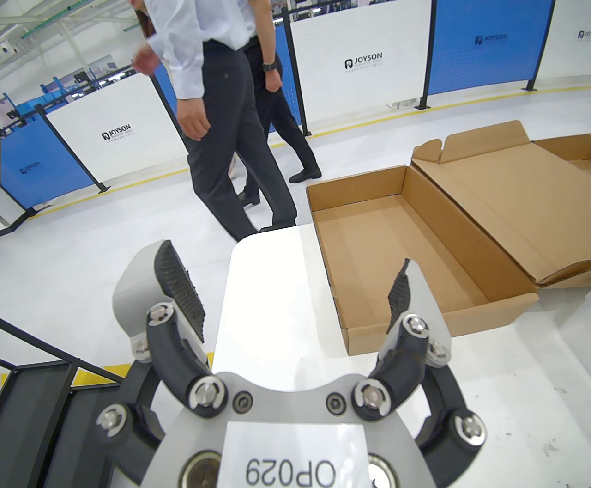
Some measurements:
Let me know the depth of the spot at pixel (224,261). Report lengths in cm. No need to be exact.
I'd estimate 145 cm.
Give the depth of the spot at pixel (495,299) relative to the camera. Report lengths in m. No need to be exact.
Roughly 0.27 m.
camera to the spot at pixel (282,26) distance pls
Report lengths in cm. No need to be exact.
200 cm.
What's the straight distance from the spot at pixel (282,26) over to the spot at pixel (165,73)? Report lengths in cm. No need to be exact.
Straight line: 123 cm.
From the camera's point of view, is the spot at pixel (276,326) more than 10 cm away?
Yes.
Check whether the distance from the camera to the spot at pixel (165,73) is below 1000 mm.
No.
